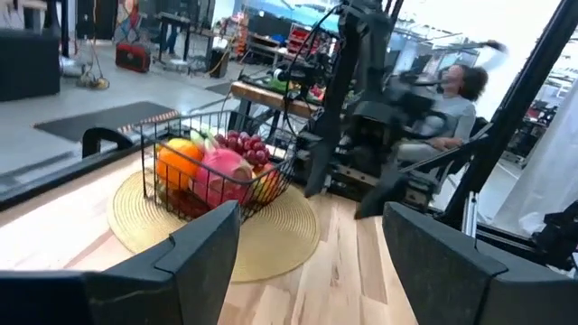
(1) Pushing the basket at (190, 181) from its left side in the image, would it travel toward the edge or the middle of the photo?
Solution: The middle.
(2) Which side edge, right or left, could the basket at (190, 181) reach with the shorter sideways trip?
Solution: Left.
